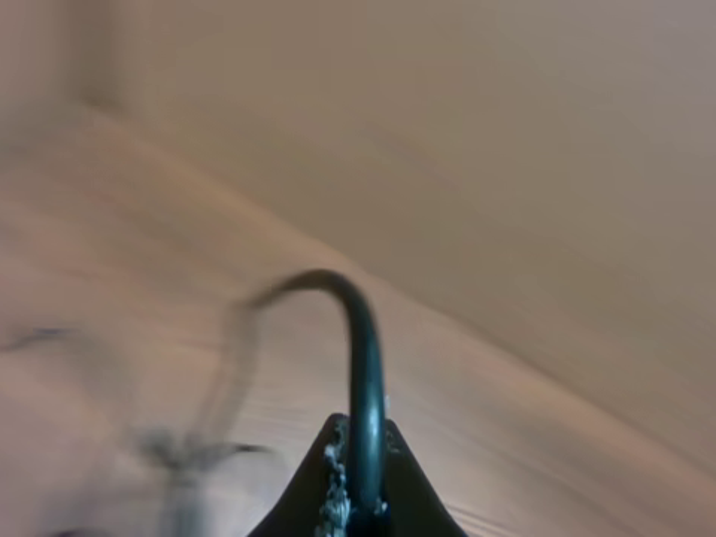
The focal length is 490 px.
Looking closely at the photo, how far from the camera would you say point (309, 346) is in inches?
26.69

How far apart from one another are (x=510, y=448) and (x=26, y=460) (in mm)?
605

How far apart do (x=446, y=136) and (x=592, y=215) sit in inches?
7.67

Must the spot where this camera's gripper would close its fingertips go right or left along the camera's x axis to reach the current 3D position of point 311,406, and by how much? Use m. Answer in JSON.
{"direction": "left", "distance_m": 0.062}

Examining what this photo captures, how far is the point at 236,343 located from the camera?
2.102 feet

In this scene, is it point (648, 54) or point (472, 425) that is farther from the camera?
point (472, 425)

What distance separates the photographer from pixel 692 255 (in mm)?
549

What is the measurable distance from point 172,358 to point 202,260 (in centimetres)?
15.1

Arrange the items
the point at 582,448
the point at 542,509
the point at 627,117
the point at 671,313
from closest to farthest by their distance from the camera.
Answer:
the point at 627,117 < the point at 671,313 < the point at 542,509 < the point at 582,448

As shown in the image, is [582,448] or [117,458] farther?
[582,448]

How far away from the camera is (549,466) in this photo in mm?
714

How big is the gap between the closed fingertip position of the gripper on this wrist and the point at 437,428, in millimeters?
626

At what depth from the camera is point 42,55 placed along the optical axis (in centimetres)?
70.8

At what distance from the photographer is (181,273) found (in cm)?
66.6

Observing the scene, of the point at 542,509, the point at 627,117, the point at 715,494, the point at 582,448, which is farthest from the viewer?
the point at 715,494

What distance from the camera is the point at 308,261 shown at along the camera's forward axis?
753mm

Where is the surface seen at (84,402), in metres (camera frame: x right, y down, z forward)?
(-0.304, 0.148, 0.541)

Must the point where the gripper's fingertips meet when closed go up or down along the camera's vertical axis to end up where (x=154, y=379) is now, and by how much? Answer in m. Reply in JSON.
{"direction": "down", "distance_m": 0.098}

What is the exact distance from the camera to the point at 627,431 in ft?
2.635

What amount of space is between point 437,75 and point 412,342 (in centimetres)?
39.3

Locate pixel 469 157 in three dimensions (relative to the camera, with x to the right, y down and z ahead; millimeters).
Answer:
(131, -131, 568)

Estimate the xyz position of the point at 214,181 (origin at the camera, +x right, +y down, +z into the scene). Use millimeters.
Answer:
(-223, -136, 757)

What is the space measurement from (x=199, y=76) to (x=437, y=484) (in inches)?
24.37

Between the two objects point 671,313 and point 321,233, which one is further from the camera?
point 321,233

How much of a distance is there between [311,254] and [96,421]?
1.198 feet

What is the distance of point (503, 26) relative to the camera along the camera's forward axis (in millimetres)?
457

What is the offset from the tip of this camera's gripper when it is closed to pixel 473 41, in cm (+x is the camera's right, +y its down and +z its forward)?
(11.3, -25.9, 38.1)
